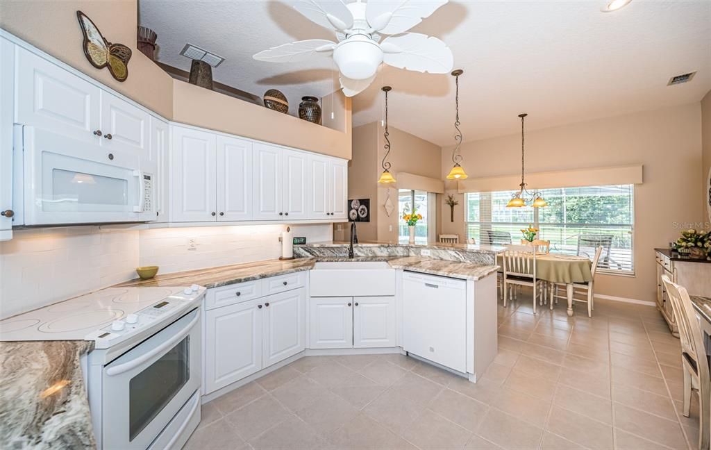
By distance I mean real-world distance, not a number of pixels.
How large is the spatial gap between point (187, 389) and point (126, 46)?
85.3 inches

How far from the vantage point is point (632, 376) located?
2490 millimetres

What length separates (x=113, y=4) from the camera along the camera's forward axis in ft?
5.46

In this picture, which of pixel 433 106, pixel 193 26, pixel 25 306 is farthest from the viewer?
pixel 433 106

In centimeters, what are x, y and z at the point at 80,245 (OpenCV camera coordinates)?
(-182, 14, 188)

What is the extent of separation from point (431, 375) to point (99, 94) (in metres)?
3.12

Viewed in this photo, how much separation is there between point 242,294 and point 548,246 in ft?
15.9

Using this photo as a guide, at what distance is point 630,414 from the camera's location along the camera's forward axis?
6.61 feet

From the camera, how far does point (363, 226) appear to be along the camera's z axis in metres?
5.04

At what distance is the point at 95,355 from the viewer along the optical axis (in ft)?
3.98

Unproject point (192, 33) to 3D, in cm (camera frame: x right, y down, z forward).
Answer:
(-138, -162, 241)

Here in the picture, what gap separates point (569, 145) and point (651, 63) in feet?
7.11

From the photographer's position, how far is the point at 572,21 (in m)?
2.32

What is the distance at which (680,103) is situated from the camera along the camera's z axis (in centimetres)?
410

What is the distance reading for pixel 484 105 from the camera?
4109 millimetres

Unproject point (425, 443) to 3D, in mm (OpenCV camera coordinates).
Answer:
(439, 1373, 1782)

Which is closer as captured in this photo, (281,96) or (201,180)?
(201,180)

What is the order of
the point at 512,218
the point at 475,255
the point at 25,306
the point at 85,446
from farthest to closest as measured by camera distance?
the point at 512,218, the point at 475,255, the point at 25,306, the point at 85,446

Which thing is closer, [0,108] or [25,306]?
[0,108]

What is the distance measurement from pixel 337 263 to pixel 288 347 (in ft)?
3.02

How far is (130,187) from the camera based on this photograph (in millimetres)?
1791

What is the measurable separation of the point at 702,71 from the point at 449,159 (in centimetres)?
373

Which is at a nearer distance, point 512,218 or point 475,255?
point 475,255
